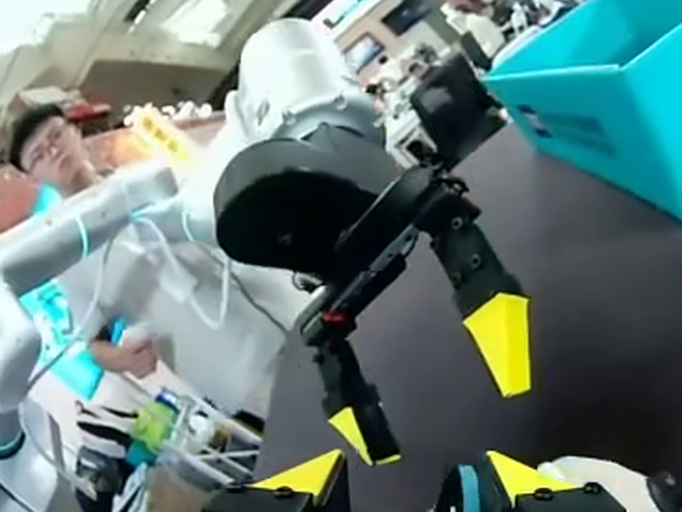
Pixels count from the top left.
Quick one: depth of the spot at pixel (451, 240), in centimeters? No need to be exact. Around 17 centimeters.
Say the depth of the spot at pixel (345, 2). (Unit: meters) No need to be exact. Looks like 5.70 meters.
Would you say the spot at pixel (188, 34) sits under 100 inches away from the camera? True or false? False
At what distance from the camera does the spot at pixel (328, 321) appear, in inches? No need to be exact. It's 9 inches away.
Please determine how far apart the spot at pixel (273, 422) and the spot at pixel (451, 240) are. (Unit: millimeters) About 579 millimeters, straight-line.
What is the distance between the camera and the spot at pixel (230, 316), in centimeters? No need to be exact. Its depth is about 95 centimeters.
